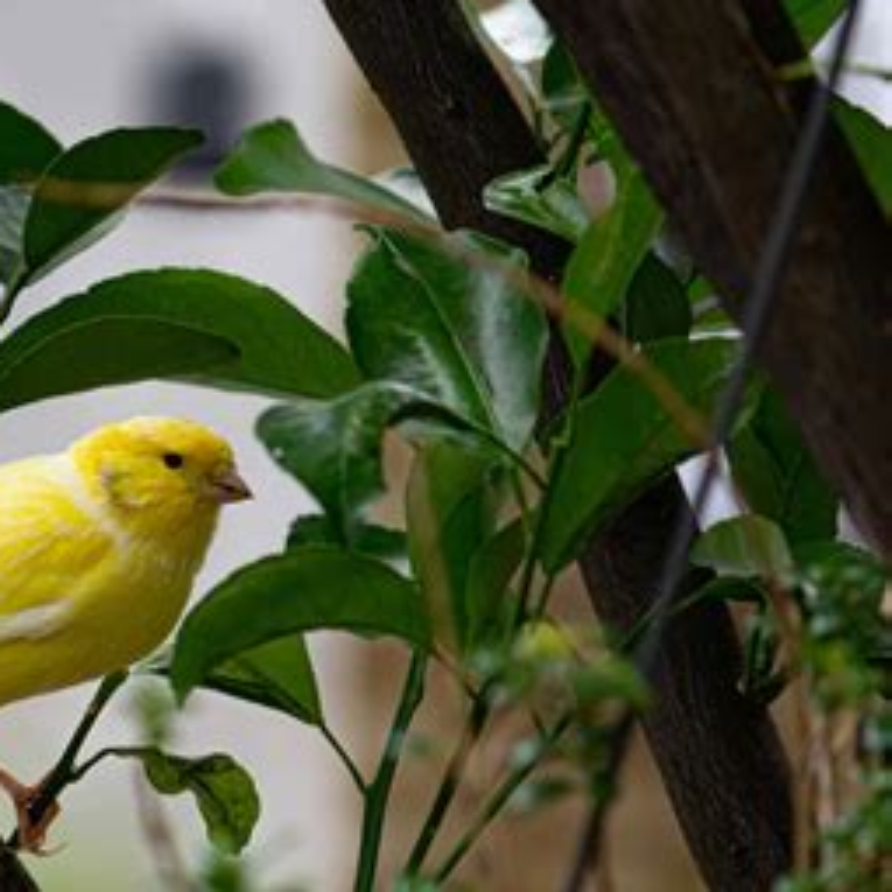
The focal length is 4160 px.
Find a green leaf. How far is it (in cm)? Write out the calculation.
Location: (208, 313)
Opposite edges: (19, 327), (348, 355)
Span in the image = √((348 − 19)² + (355 − 327)²) = 330 px
True span ≈ 5.0 cm
Distance from the camera = focal length × true span / span in the image = 4160 × 5.0 / 330 = 63.0 cm
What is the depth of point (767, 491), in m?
0.640
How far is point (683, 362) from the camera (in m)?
0.588
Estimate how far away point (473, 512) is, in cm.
60.9
